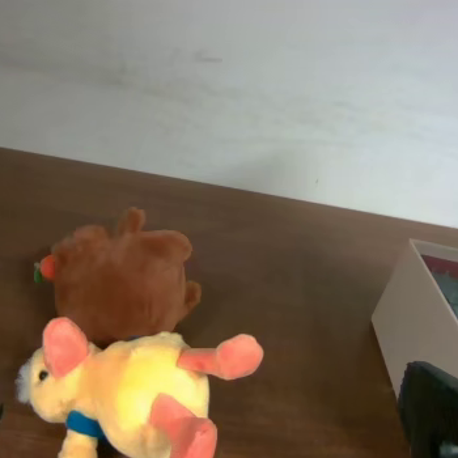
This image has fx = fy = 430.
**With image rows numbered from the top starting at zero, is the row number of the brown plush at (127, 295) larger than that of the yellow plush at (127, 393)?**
no

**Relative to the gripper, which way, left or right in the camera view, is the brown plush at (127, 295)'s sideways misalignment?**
left

